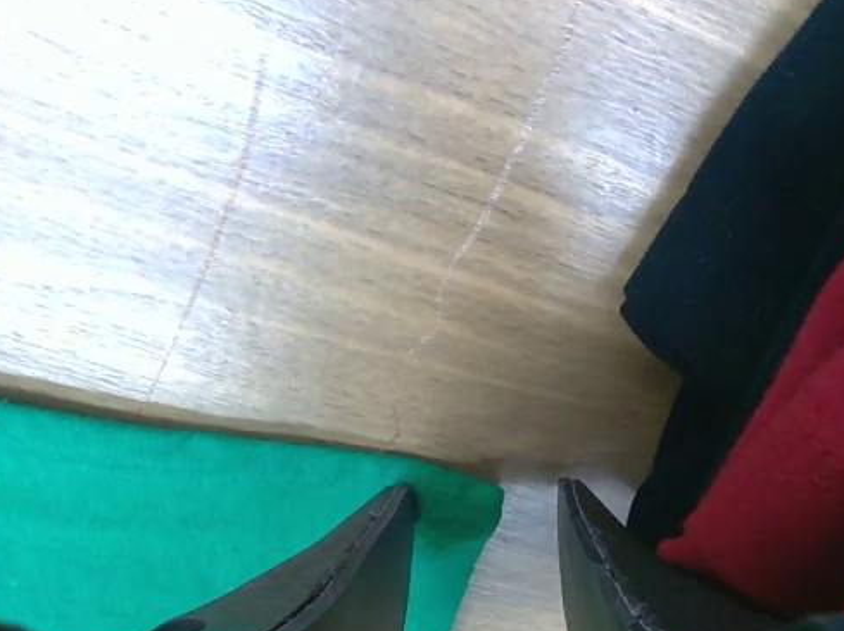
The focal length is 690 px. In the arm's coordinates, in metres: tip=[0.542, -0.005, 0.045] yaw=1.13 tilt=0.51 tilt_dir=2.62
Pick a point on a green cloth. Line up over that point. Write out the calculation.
Green cloth: pixel (99, 528)
Spot straight below the gripper: (483, 482)
Gap right in the image ≈ -0.089 m
Gap up in the image ≈ -0.009 m
Image right, in the arm's axes = (cos(yaw), sin(yaw)) = (cos(1.13), sin(1.13)) = (0.427, 0.904)
Image up, in the arm's axes = (-sin(yaw), cos(yaw)) = (-0.904, 0.427)
Move = gap right × image right + gap up × image up = -0.089 × (0.427, 0.904) + (-0.009) × (-0.904, 0.427) = (-0.030, -0.084) m
New position = tip + move = (0.542, -0.005) + (-0.030, -0.084) = (0.512, -0.089) m
Length of the move = √((-0.030)² + (-0.084)²) = 0.089 m
Lined up before the move (within 0.02 m)? 0.089 ≥ 0.02, so no
